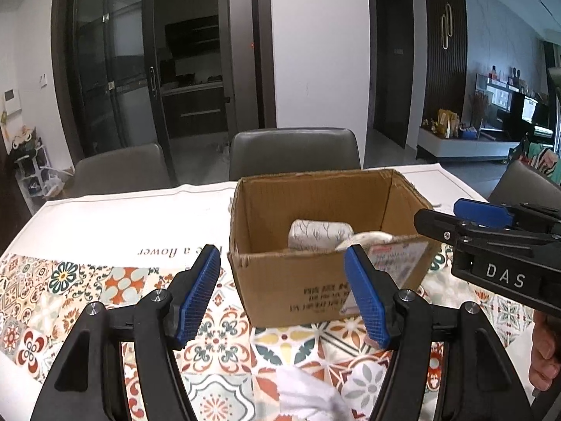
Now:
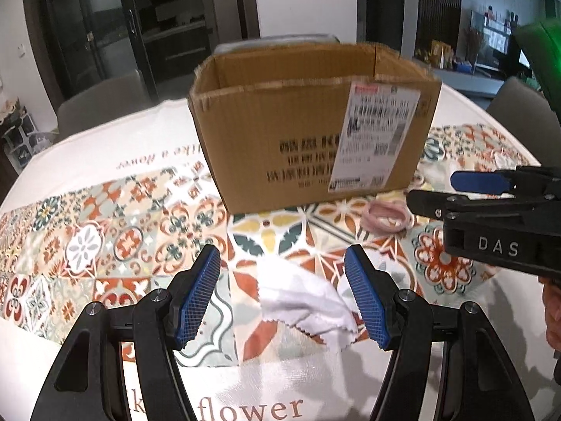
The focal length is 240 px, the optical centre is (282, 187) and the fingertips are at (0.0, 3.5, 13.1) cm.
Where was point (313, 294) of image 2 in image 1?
[322, 397]
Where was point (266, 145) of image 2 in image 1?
[292, 289]
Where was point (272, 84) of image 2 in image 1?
[303, 252]
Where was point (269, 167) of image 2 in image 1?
[293, 302]
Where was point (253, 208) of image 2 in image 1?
[273, 325]
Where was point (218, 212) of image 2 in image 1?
[241, 323]
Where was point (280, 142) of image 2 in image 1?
[304, 288]
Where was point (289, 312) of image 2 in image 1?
[302, 409]
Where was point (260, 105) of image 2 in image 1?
[291, 265]
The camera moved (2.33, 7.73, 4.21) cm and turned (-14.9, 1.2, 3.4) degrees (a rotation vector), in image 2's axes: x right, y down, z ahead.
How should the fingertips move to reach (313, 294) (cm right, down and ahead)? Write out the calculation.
Match in image 1: (322, 397)
Lens distortion: too large to triangulate
Estimated depth ≈ 19.1 cm
Right of the camera ≈ 2.7 cm
Down from the camera ≈ 9.2 cm
Offset = (right, down, depth) − fingertips = (2.7, 9.2, 19.1) − (0.0, 3.5, 13.1) = (2.7, 5.7, 6.0) cm
Would closing now pinch that exact spot? no
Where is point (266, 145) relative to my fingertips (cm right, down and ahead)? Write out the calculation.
Match in image 1: (292, 289)
Lens distortion: too large to triangulate
Estimated depth ≈ 20.4 cm
Right of the camera = (x − centre x) × depth ÷ focal length = (266 − 282) × 20.4 ÷ 240 = -1.4 cm
Down from the camera = (y − centre y) × depth ÷ focal length = (145 − 187) × 20.4 ÷ 240 = -3.6 cm
Offset = (right, down, depth) − fingertips = (-1.4, -3.6, 20.4) − (0.0, 3.5, 13.1) = (-1.4, -7.1, 7.3) cm
Would closing now pinch that exact spot? no
